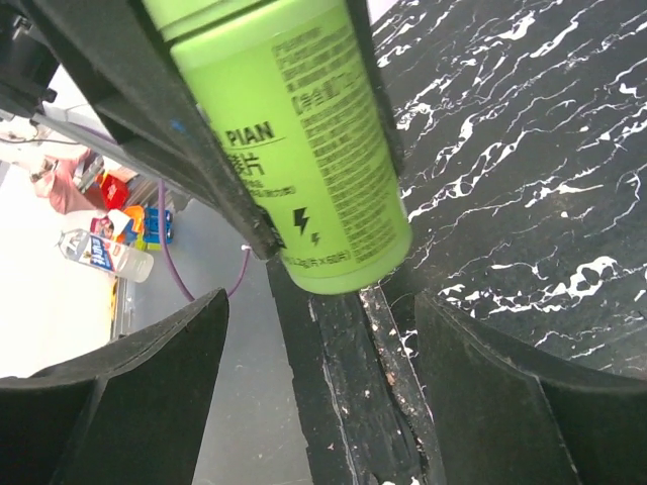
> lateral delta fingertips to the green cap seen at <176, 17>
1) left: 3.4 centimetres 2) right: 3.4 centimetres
1
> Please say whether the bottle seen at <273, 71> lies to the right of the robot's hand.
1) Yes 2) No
2
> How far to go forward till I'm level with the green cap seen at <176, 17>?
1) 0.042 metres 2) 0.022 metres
2
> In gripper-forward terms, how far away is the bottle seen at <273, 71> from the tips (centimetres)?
1.4 centimetres
